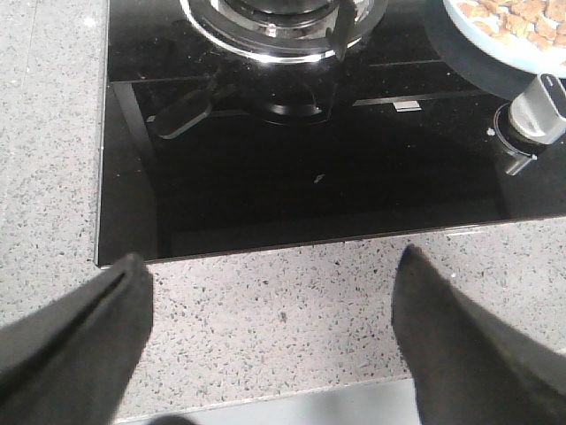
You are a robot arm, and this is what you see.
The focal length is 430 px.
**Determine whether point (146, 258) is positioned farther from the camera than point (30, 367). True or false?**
True.

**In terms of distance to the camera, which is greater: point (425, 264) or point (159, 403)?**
It's point (159, 403).

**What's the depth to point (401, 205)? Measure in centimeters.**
About 30.1cm.

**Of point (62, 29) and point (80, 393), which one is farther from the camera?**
Point (62, 29), I'd say.

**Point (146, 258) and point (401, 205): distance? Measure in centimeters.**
Straight line: 17.2cm.

